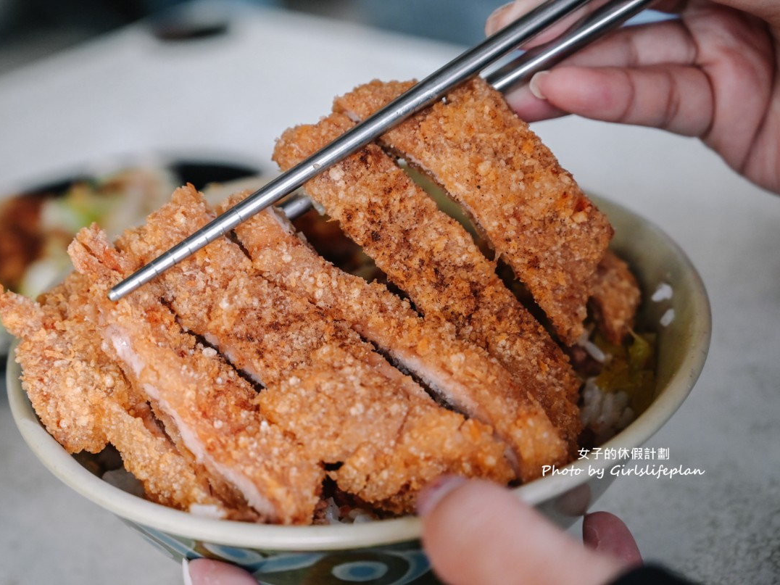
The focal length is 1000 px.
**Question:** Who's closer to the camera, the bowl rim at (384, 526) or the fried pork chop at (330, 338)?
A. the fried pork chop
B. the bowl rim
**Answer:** B.

